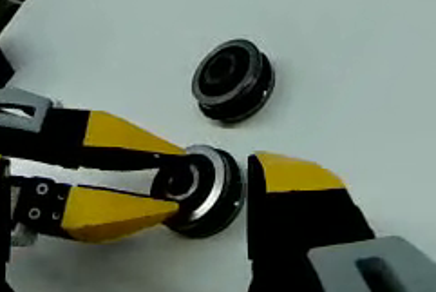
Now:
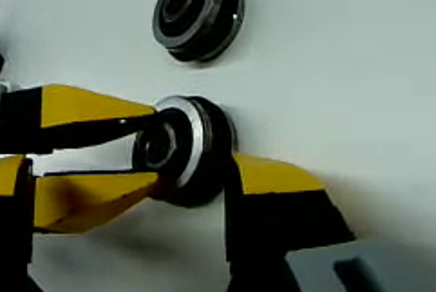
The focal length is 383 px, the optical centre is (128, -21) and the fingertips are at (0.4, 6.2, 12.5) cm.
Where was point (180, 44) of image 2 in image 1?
[214, 103]
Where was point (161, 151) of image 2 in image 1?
[183, 187]
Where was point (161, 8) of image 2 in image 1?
[204, 70]
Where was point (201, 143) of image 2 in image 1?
[220, 188]
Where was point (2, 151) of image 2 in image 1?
[29, 156]
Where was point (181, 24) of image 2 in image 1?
[221, 88]
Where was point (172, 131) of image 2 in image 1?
[197, 173]
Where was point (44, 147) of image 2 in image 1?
[73, 162]
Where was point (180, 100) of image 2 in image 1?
[208, 149]
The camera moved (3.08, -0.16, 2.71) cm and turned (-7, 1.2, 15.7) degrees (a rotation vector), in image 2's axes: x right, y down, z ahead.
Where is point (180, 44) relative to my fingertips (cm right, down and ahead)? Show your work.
Match in image 1: (214, 103)
Lens distortion: too large to triangulate
Depth ≈ 15.8 cm
Right of the camera = (x - centre x) · depth / focal length = (180 - 128) · 15.8 / 383 = 2.1 cm
Down from the camera = (y - centre y) · depth / focal length = (44 - (-21)) · 15.8 / 383 = 2.7 cm
From the fingertips = (right, down, depth) - fingertips = (2.1, 2.7, 15.8) - (0.4, 6.2, 12.5) = (1.7, -3.5, 3.3) cm
Between the fingers? no
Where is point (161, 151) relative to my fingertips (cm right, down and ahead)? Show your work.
Match in image 1: (183, 187)
Lens distortion: too large to triangulate
Depth ≈ 13.2 cm
Right of the camera ≈ 1.2 cm
Down from the camera ≈ 6.4 cm
From the fingertips = (right, down, depth) - fingertips = (1.2, 6.4, 13.2) - (0.4, 6.2, 12.5) = (0.8, 0.2, 0.7) cm
Between the fingers? maybe
